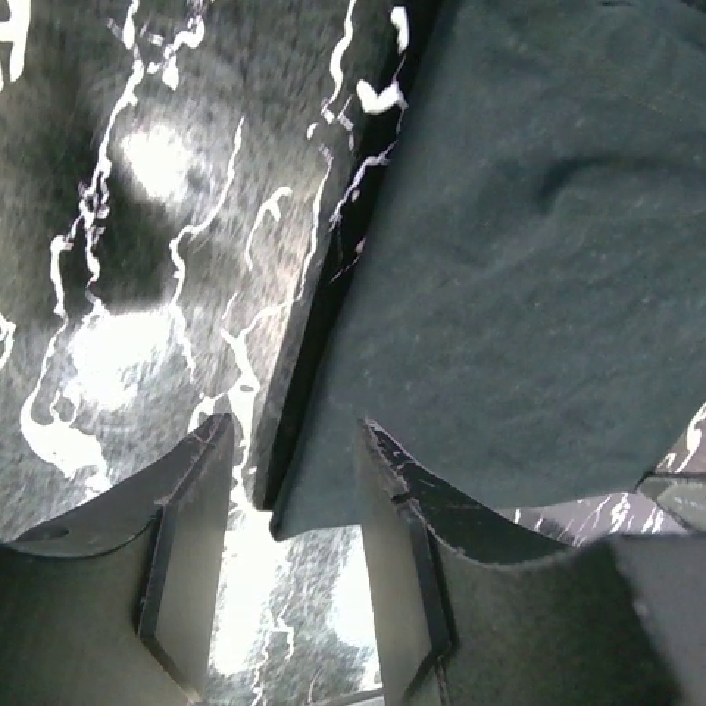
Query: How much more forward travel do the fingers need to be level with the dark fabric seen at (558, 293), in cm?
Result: About 9.6cm, forward only.
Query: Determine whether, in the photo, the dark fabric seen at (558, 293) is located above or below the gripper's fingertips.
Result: The dark fabric seen at (558, 293) appears above the gripper's fingertips in the photo.
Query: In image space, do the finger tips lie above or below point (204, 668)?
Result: The finger tips appear above point (204, 668) in the image.
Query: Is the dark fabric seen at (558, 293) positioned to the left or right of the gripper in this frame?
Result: Going by the photo, right.
